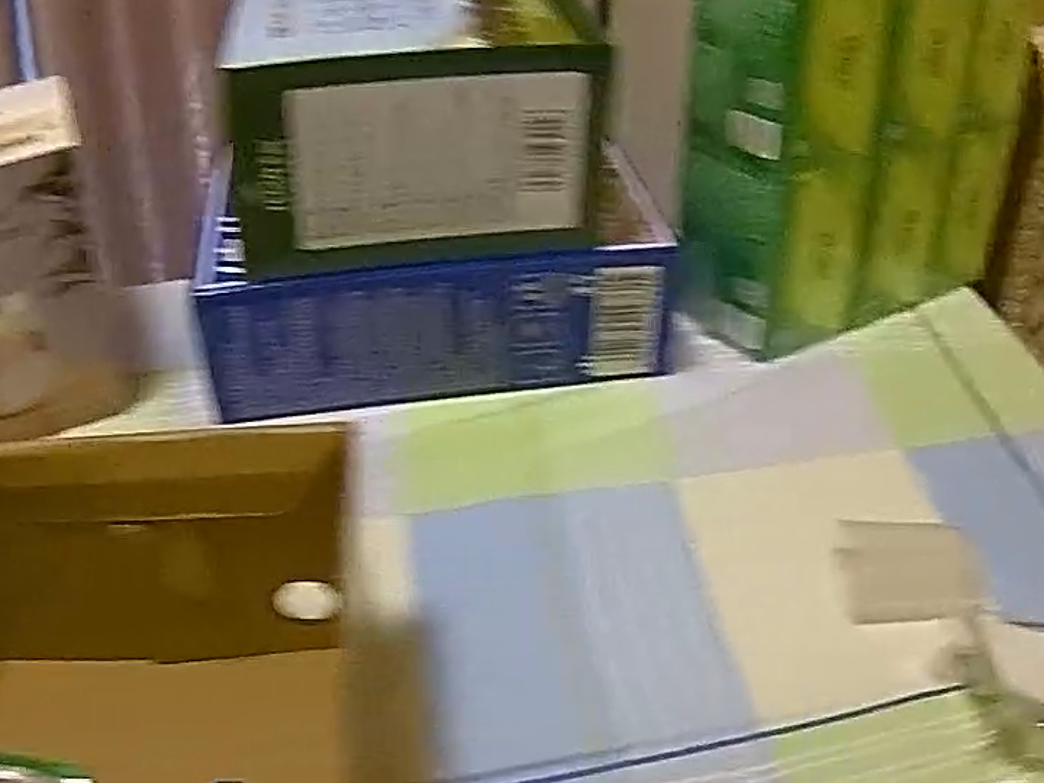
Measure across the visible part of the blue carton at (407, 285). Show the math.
Real span: about 27.7 cm
Edge pixels: (193, 293), (680, 275)
Span in pixels = sqrt((680 - 193)^2 + (293 - 275)^2) = 487 px
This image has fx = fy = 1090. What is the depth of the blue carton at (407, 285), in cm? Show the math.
Distance from the camera = focal length * real span / span in pixels = 1090 * 27.7 / 487 = 62.0 cm
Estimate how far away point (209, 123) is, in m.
1.400
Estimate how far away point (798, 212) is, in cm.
62.7
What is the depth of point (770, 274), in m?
0.643
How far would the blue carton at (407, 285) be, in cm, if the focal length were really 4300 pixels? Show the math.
Distance from the camera = focal length * real span / span in pixels = 4300 * 27.7 / 487 = 244.6 cm
